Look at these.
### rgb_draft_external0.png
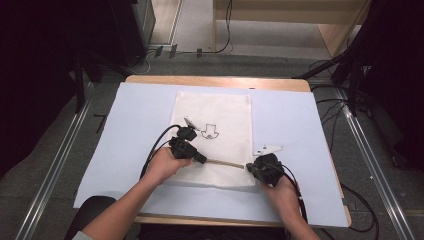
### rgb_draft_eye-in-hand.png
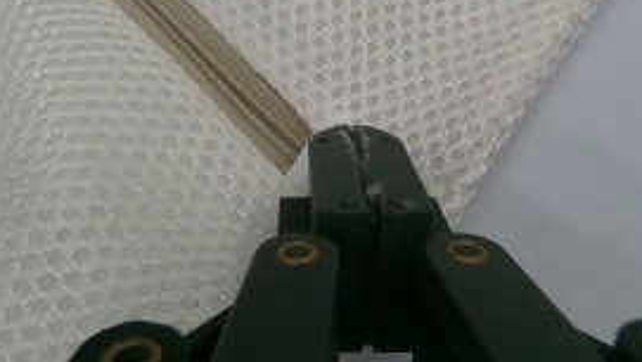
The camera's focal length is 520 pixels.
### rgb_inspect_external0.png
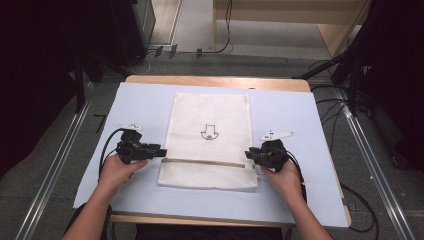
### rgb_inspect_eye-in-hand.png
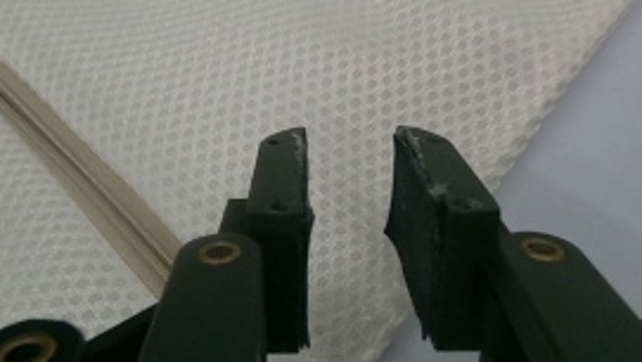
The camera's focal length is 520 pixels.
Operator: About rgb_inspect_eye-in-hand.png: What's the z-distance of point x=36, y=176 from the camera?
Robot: Approx. 15.1 cm.
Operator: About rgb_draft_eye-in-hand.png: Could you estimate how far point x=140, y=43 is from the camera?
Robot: Approx. 11.3 cm.
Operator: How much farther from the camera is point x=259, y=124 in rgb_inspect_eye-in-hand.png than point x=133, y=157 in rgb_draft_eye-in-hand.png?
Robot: 4.4 cm.
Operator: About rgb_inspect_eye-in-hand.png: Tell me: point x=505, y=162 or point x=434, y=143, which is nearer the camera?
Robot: Point x=434, y=143.
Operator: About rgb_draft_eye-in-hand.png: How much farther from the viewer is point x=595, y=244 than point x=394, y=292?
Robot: Approx. 2.8 cm.
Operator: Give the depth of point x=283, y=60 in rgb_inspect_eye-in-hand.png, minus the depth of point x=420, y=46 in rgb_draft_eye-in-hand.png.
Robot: 5.2 cm.
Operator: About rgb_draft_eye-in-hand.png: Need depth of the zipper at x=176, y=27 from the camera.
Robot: Approx. 11.5 cm.
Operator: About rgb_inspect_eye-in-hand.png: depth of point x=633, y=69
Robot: Approx. 13.9 cm.
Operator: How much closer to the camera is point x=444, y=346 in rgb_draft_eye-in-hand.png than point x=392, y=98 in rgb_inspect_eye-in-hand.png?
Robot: 7.0 cm.
